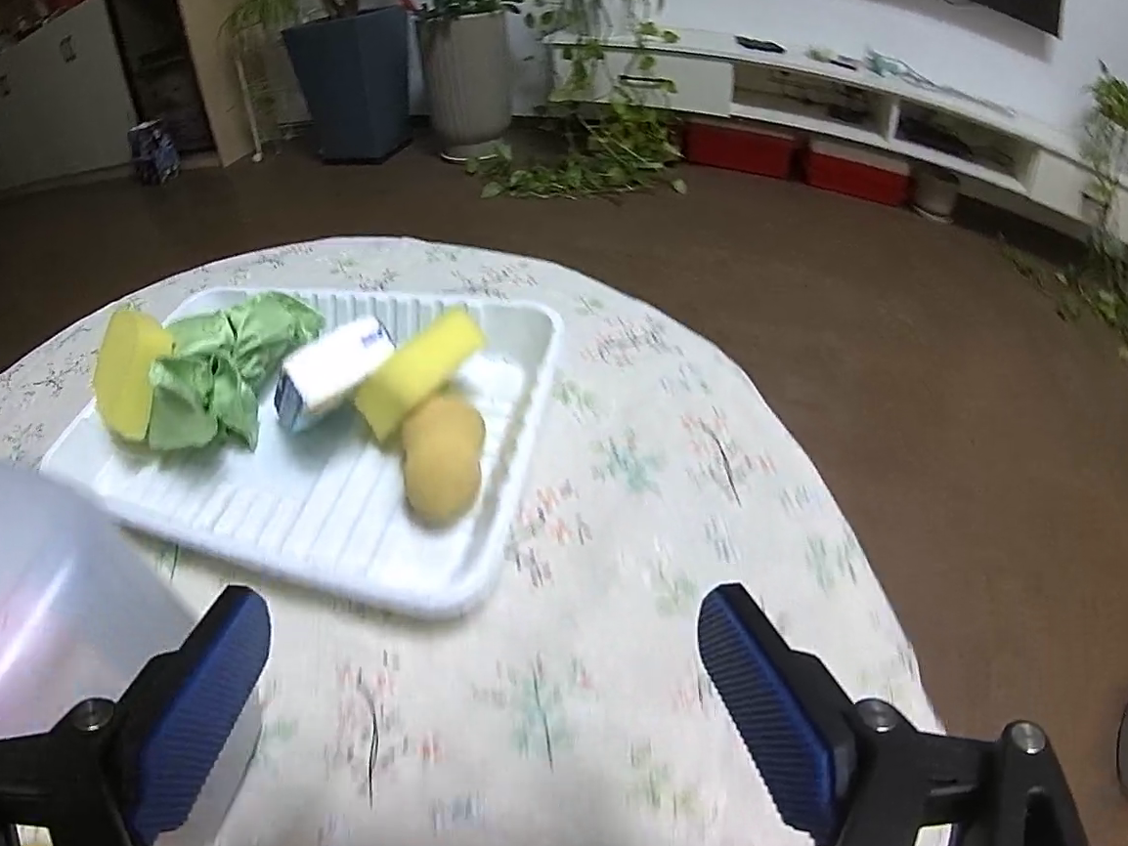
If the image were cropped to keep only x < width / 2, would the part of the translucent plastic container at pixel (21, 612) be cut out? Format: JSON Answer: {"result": "no"}
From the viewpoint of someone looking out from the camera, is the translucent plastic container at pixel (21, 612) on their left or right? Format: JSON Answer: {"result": "left"}
